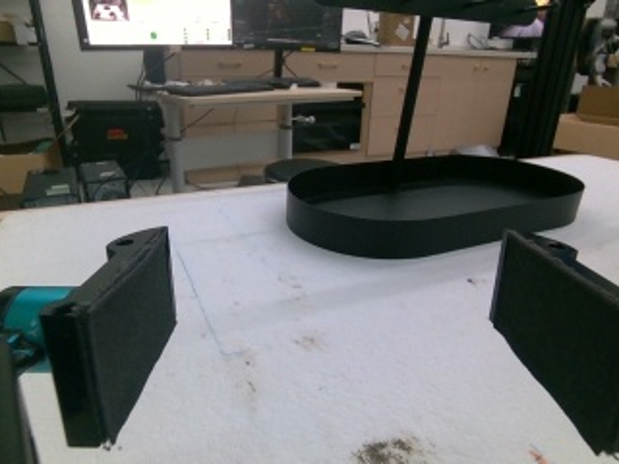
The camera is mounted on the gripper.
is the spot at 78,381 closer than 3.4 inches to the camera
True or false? true
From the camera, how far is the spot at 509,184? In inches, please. Judging by eye, the spot at 509,184 is 20 inches from the camera.
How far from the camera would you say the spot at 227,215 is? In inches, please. The range from the camera to the spot at 227,215 is 16 inches.
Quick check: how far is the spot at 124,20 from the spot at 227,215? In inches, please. In the real scene, the spot at 124,20 and the spot at 227,215 are separated by 59 inches, point to point.
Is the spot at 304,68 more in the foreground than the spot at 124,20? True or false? false
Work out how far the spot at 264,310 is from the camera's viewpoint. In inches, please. The range from the camera to the spot at 264,310 is 10 inches.
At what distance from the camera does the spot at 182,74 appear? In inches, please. Relative to the camera, the spot at 182,74 sits at a depth of 93 inches.
